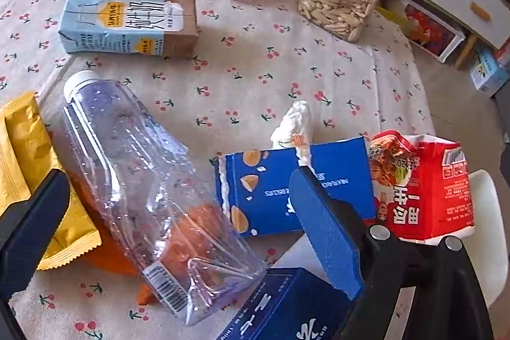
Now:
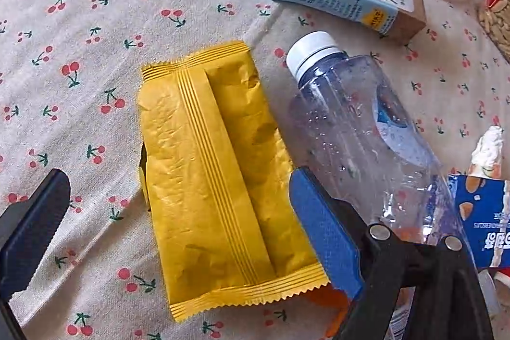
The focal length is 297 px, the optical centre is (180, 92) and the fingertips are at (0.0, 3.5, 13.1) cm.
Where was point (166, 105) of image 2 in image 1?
out of view
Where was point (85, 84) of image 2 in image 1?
out of view
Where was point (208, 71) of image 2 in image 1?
[7, 116]
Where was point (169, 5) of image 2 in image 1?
out of view
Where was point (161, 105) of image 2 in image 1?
out of view
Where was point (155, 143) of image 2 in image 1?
out of view
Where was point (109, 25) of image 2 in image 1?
out of view
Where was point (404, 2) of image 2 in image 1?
[173, 24]
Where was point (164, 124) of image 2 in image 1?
out of view
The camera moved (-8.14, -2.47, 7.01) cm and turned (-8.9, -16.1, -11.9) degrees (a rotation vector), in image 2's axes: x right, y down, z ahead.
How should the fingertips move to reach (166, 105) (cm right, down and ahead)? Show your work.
Same point in image 1: out of view, so can't triangulate
Estimated depth: about 14.4 cm
Right of the camera = (x - centre x) * depth / focal length = (166 - 180) * 14.4 / 297 = -0.7 cm
Down from the camera = (y - centre y) * depth / focal length = (105 - 92) * 14.4 / 297 = 0.6 cm
From the fingertips = (right, down, depth) - fingertips = (-0.7, 0.6, 14.4) - (0.0, 3.5, 13.1) = (-0.7, -2.9, 1.3) cm
Between the fingers? no
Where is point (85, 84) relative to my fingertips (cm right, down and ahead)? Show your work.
Same point in image 1: out of view, so can't triangulate
Estimated depth: about 17.6 cm
Right of the camera: about -5.8 cm
Down from the camera: about -0.5 cm
From the fingertips = (right, down, depth) - fingertips = (-5.8, -0.5, 17.6) - (0.0, 3.5, 13.1) = (-5.8, -4.0, 4.5) cm
Between the fingers? no
